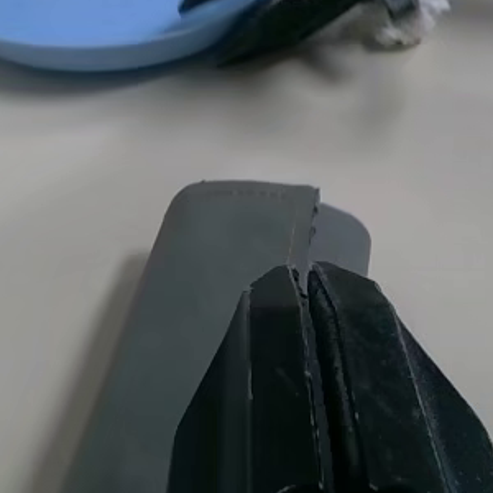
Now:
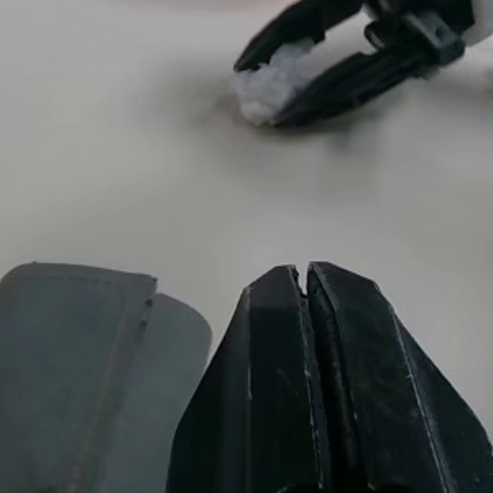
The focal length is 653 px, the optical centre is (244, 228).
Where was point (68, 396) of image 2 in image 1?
hidden
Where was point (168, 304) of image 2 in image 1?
[332, 213]
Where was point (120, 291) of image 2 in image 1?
[286, 202]
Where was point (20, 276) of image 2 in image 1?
[190, 195]
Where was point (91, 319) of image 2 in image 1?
[262, 229]
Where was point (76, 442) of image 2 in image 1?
hidden
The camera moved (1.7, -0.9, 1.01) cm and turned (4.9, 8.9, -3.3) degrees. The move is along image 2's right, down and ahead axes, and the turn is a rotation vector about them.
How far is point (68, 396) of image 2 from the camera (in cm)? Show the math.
Match in image 1: hidden, so can't triangulate
Depth by eye ≈ 15.6 cm
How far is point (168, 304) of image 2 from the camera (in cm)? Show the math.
Match in image 1: (332, 213)
Lens distortion: small
With the camera's turn undone = (332, 213) rotated by (-4.9, -8.9, 3.3) degrees = (229, 271)
Shift in x = 229 − 168 = 61 px
Pixels from centre = 229 − 244 = -15 px
Depth = (focal length × move right − pixels from centre × move ahead) ÷ shift = (653 × 1.7 − (-15) × 1.01) ÷ 61 = (1110.1 − (-15.15)) ÷ 61 = 1125.25 ÷ 61 = 18.4 cm
